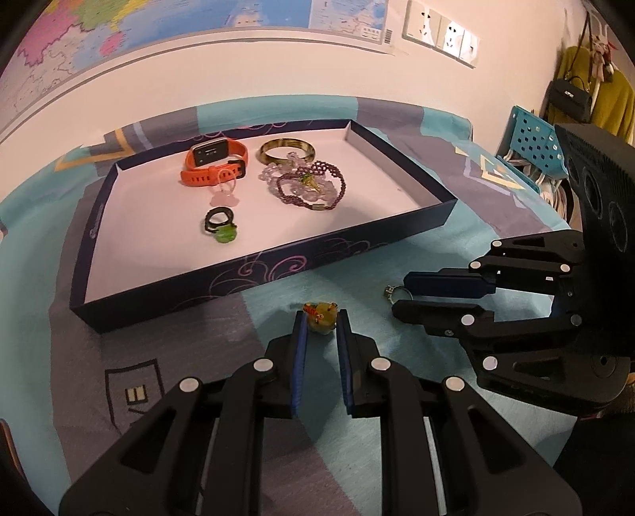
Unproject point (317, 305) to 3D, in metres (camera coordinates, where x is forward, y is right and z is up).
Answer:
(0.127, -0.001, -0.026)

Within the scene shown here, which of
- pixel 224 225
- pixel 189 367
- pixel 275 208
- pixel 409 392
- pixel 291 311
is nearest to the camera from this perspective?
pixel 409 392

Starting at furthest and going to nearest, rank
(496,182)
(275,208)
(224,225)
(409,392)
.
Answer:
(496,182) → (275,208) → (224,225) → (409,392)

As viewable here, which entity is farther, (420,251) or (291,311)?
(420,251)

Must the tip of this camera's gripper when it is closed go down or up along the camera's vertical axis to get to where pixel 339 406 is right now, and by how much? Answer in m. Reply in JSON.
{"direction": "down", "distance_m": 0.041}

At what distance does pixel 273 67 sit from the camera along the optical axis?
0.27m

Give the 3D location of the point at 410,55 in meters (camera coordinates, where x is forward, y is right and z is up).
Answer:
(0.317, 0.169, 0.374)

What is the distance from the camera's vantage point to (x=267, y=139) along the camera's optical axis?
0.841 feet

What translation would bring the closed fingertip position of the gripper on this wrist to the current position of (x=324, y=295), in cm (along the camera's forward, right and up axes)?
(1.8, 0.3, 1.1)

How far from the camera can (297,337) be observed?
0.10m

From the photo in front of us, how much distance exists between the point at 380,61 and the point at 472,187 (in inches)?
10.56

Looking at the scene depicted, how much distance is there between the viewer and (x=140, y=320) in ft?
0.37

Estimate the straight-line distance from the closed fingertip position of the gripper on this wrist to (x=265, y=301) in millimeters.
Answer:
34

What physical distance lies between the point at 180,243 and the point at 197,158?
0.11 m

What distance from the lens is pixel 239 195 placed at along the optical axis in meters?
0.20

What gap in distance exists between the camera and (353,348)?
0.09 metres

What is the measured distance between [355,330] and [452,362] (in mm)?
67

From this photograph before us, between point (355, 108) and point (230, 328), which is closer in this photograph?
point (230, 328)

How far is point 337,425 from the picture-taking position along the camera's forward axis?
0.10 meters

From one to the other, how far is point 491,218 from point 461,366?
19.7cm

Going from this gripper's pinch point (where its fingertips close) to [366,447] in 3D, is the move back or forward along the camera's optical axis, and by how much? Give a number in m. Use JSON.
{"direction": "back", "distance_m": 0.039}

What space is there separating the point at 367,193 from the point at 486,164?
32.2 cm

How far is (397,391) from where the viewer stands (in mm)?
63

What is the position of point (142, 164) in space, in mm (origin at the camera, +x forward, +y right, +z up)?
(199, -192, 99)

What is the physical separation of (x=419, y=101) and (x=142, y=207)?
0.52 meters

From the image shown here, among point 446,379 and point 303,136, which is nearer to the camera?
point 446,379

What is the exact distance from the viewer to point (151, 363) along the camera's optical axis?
0.10 m
